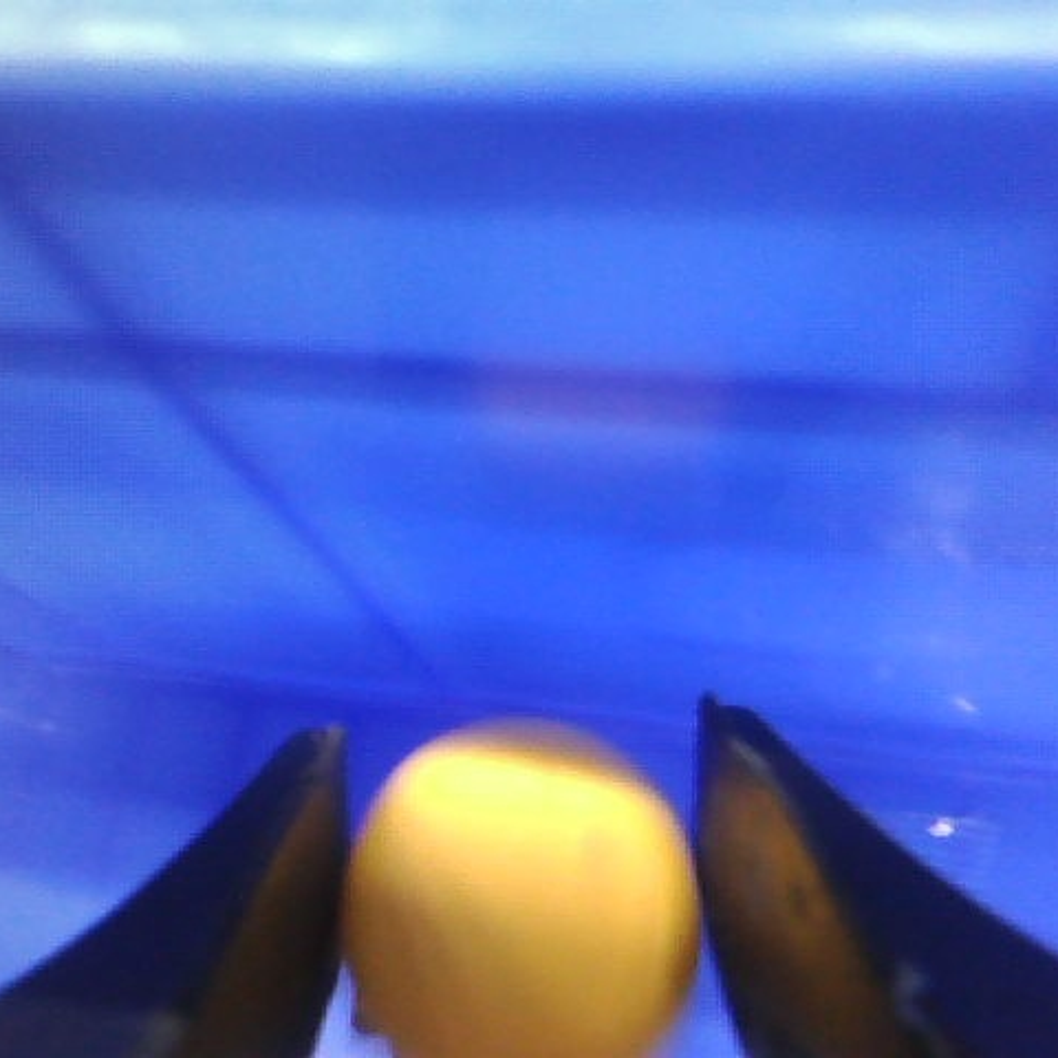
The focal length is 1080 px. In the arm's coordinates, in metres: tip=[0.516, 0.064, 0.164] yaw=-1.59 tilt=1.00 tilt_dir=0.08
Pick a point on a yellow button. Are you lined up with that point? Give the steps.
Yellow button: pixel (525, 882)
Going straight down, the gripper lands at: (521, 799)
Offset right in the image: about 0.001 m
Offset up in the image: about -0.012 m
Image right, in the arm's axes = (cos(yaw), sin(yaw)) = (cos(-1.59), sin(-1.59)) = (-0.019, -1.000)
Image up, in the arm's axes = (-sin(yaw), cos(yaw)) = (1.000, -0.019)
Move = offset right * image right + offset up * image up = 0.001 * (-0.019, -1.000) + (-0.012) * (1.000, -0.019) = (-0.012, -0.001) m
Target = tip + move = (0.516, 0.064) + (-0.012, -0.001) = (0.504, 0.063) m
Length of the move = sqrt((-0.012)^2 + (-0.001)^2) = 0.012 m
Lined up (within 0.02 m)? 0.012 < 0.02, so yes
